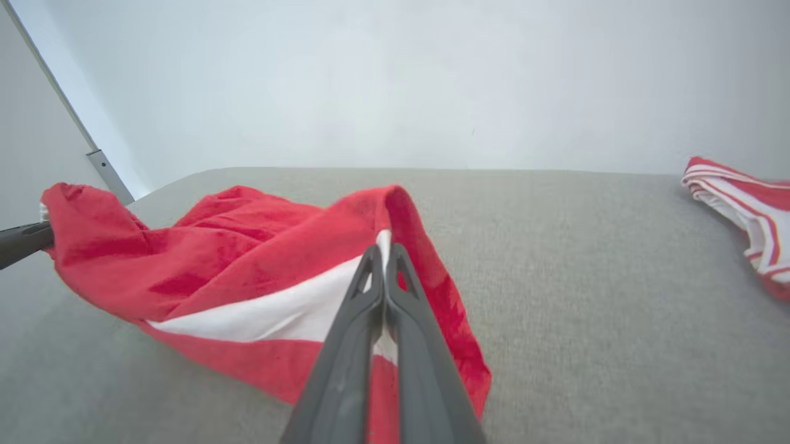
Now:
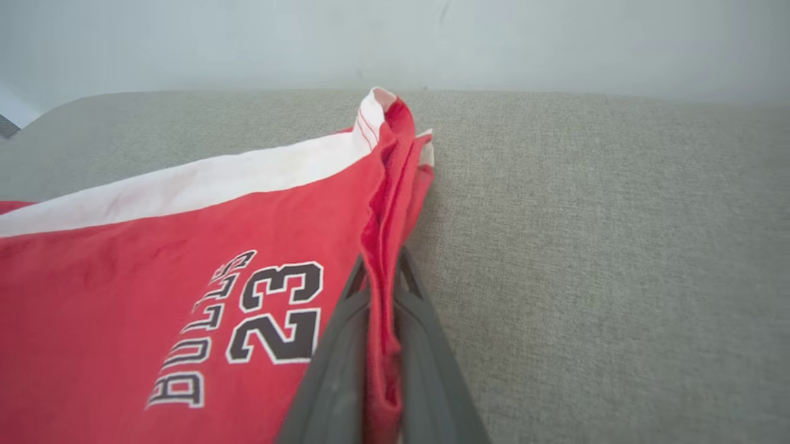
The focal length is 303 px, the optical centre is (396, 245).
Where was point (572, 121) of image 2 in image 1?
[544, 175]
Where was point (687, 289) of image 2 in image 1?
[595, 219]
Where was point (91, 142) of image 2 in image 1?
[245, 176]
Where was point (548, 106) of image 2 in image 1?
[531, 171]
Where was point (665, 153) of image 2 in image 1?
[589, 184]
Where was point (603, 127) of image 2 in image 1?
[560, 177]
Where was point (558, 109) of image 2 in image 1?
[537, 172]
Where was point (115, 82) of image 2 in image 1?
[230, 158]
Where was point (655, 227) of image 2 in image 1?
[582, 204]
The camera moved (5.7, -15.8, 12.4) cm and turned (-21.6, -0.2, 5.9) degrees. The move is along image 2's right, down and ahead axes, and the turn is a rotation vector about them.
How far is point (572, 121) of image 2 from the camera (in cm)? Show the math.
Match in image 1: (544, 175)
Lens distortion: small
Corrected for the turn = (544, 175) rotated by (21.6, 0.2, -5.9) degrees = (558, 16)
Shift in y = 16 − 121 = -105 px
Pixels from centre = 16 − 245 = -229 px
Depth = (focal length × move down − pixels from centre × move ahead) ÷ shift = (303 × (-15.8) − (-229) × 12.4) ÷ (-105) = (-4787.4 − (-2839.6)) ÷ (-105) = -1947.8 ÷ (-105) = 18.6 cm
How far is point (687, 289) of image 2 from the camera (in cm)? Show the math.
Match in image 1: (595, 219)
Lens distortion: too large to triangulate
Estimated depth ≈ 11.8 cm
